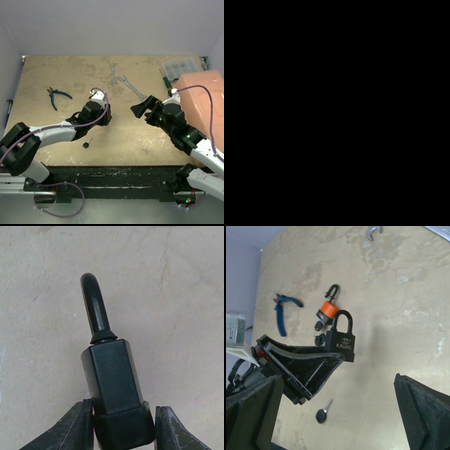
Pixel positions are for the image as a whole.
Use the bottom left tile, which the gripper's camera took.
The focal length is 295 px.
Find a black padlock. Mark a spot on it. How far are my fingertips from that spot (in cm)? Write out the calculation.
Where the fingertips would meet: pixel (127, 412), depth ≈ 14.8 cm
Black padlock: pixel (113, 381), depth ≈ 12.6 cm
Forward = object depth - fingertip depth = 12.6 - 14.8 = -2.2 cm
Right of the fingertips ≈ -0.4 cm
Down from the fingertips ≈ -1.6 cm
Distance = √(forward² + right² + down²) = √((-2.2)² + (-0.4)² + (-1.6)²) = 2.7 cm
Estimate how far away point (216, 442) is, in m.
0.235
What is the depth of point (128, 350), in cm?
13.1
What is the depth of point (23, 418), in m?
0.195
